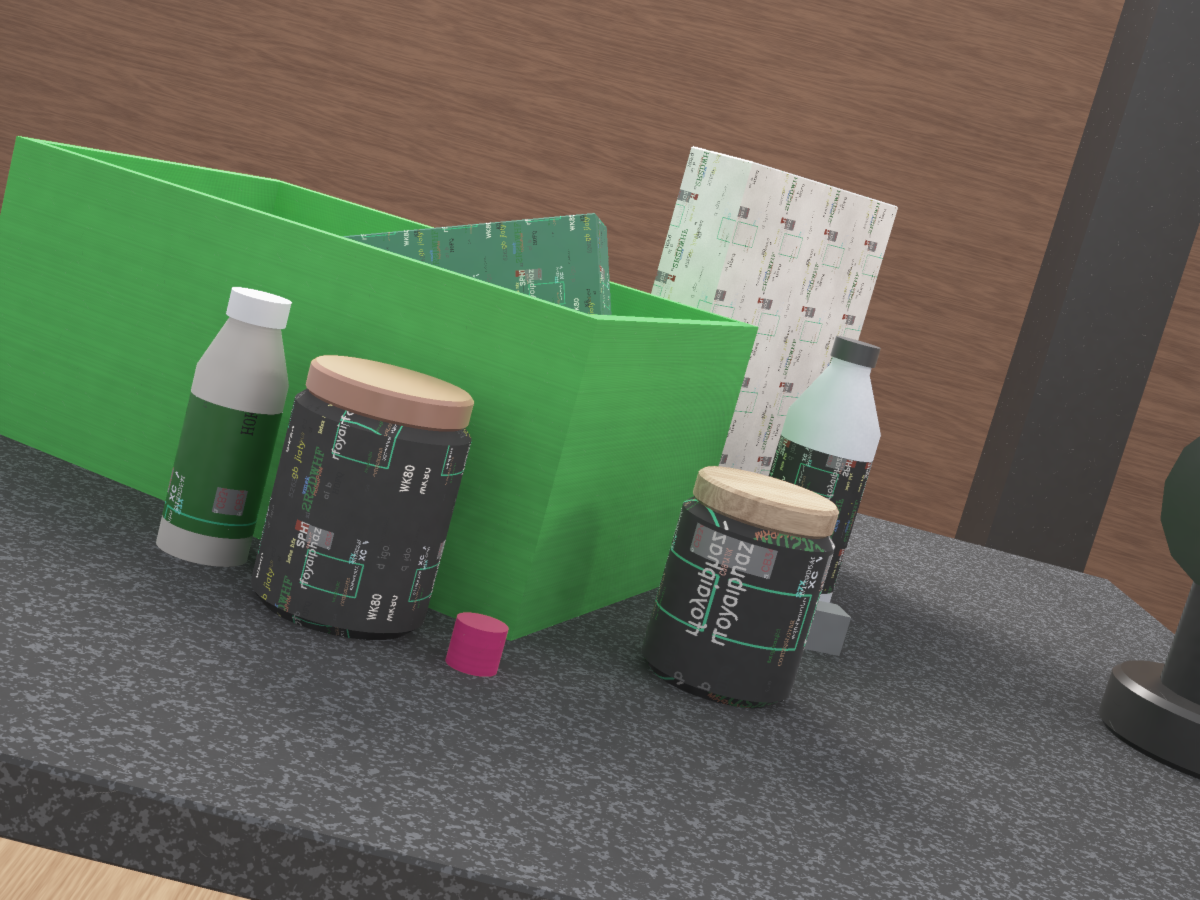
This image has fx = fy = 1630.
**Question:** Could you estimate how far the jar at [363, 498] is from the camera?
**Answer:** Approximately 74.9 centimeters

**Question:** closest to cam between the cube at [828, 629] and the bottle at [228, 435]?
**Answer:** The bottle

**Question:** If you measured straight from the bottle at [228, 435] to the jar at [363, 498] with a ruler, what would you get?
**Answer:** Approximately 9.9 centimeters

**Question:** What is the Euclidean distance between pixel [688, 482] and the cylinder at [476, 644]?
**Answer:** Approximately 28.4 centimeters

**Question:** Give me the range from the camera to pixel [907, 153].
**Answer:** Approximately 374.6 centimeters

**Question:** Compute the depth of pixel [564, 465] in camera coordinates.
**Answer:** Approximately 82.3 centimeters

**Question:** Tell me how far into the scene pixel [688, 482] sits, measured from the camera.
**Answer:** Approximately 101.2 centimeters

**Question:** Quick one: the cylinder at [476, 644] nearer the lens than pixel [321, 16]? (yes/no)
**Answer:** Yes

